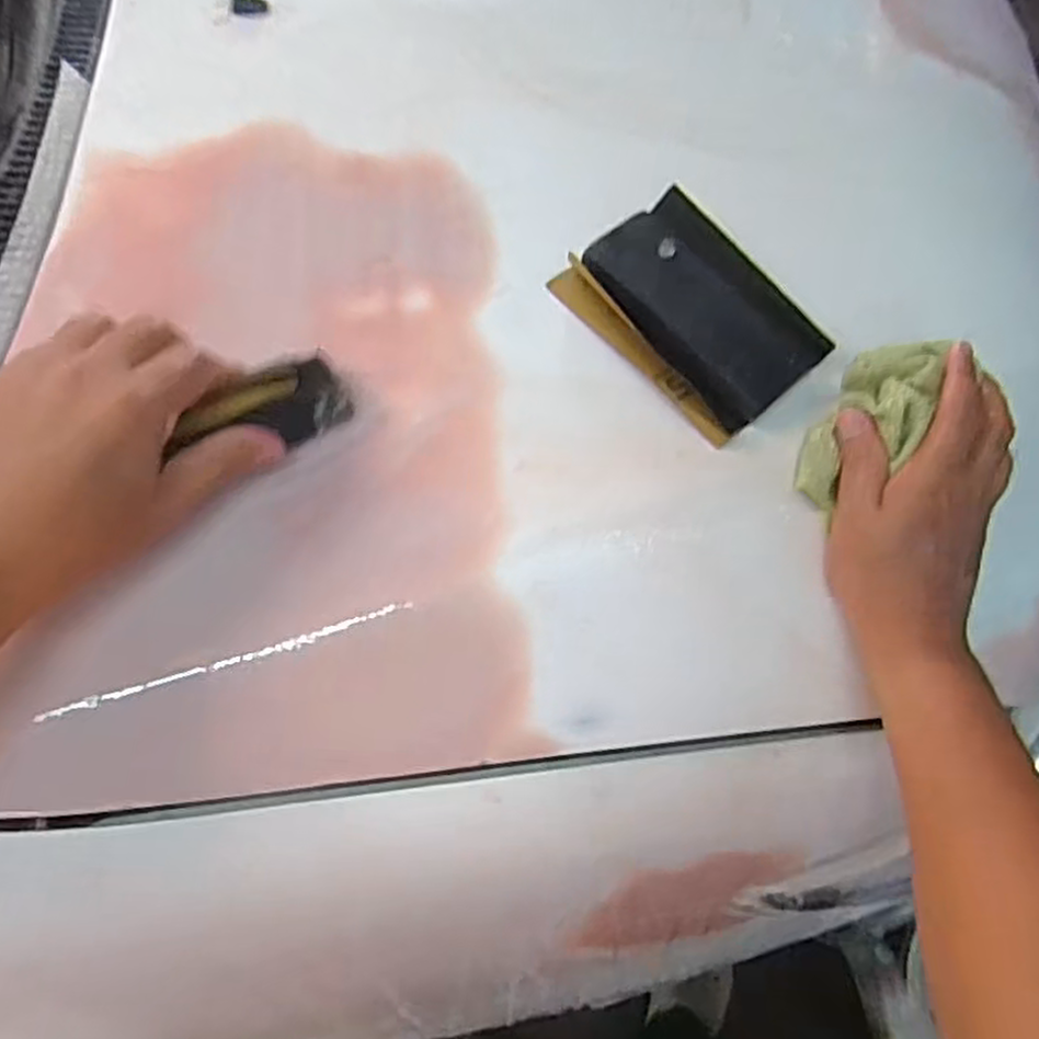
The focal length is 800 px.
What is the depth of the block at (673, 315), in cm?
47.2
